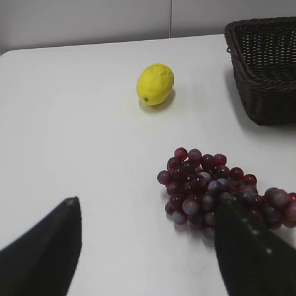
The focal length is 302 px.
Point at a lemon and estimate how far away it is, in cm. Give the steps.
Location: (156, 84)
Opposite edges: (152, 106), (158, 63)
Apparent size = √((158 - 152)² + (106 - 63)²) = 43 px
Real size ≈ 6.7 cm
Distance from the camera = focal length · real size / apparent size = 302 · 6.7 / 43 = 47.1 cm
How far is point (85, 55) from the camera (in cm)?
62.2
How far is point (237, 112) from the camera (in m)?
0.467
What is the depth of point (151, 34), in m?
0.660
